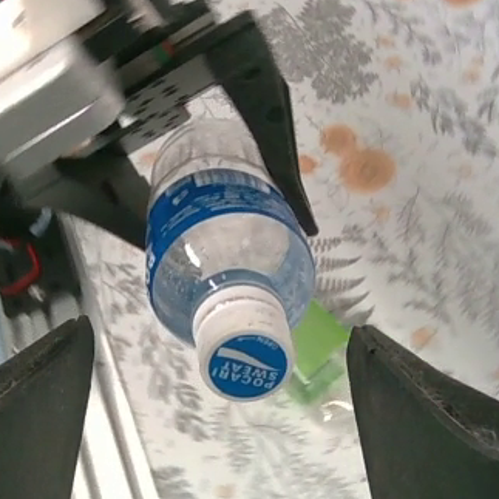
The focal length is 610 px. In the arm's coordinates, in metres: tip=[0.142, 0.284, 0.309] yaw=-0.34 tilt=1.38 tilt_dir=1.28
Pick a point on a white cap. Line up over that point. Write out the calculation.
White cap: pixel (243, 337)
Where the gripper would land: (255, 388)
Error right in the image ≈ -0.001 m
Error up in the image ≈ 0.012 m
Image right, in the arm's axes = (cos(yaw), sin(yaw)) = (cos(-0.34), sin(-0.34)) = (0.943, -0.333)
Image up, in the arm's axes = (-sin(yaw), cos(yaw)) = (0.333, 0.943)
Move = error right × image right + error up × image up = -0.001 × (0.943, -0.333) + 0.012 × (0.333, 0.943) = (0.003, 0.012) m
Goal = tip + move = (0.142, 0.284) + (0.003, 0.012) = (0.145, 0.296) m
Length of the move = √(0.003² + 0.012²) = 0.012 m
Lined up before moving (within 0.02 m)? 0.012 < 0.02, so yes
